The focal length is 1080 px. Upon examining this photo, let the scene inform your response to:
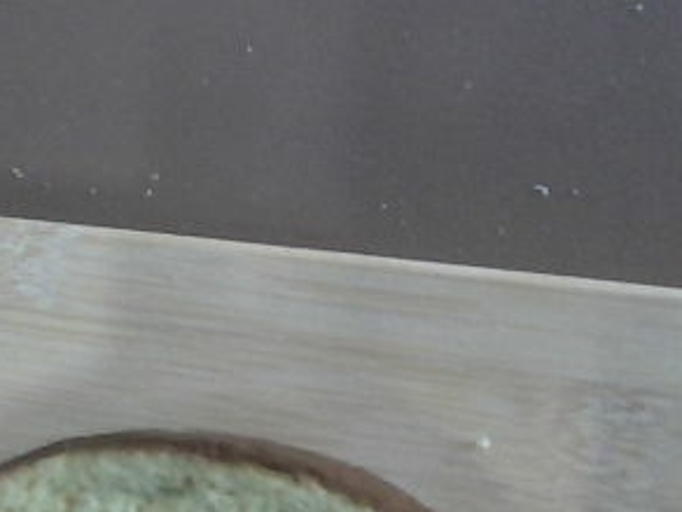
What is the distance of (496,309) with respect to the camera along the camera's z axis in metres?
0.194

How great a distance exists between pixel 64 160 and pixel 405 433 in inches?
3.67

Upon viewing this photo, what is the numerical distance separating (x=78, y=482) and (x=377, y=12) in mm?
107

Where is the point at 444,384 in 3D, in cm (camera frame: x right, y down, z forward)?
(1.8, 2.3, 19.4)

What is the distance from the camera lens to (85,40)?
0.228 metres

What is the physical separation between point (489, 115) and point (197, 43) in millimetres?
63

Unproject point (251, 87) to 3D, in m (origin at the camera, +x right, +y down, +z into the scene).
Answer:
(-0.018, -0.035, 0.220)

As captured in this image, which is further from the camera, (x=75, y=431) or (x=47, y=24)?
(x=47, y=24)

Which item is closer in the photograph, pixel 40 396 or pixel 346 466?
pixel 346 466

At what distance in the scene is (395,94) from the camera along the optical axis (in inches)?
8.42

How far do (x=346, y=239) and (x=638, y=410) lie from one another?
0.063 metres

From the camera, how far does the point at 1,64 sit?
0.759 feet

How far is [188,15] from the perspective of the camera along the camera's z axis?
0.224 m

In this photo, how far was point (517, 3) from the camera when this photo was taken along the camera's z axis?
211 mm

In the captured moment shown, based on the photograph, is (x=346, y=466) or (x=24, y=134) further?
(x=24, y=134)

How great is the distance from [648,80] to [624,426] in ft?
0.213

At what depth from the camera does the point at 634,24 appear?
0.206 m

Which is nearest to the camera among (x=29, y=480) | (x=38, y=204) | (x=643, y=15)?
(x=29, y=480)

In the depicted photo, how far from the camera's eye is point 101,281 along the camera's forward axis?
208mm

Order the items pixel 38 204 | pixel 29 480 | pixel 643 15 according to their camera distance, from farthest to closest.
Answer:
pixel 38 204 → pixel 643 15 → pixel 29 480

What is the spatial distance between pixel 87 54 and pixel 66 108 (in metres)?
0.012

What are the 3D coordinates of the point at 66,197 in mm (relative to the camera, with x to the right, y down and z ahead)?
(-58, -12, 226)

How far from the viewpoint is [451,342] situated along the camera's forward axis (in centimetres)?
19.5
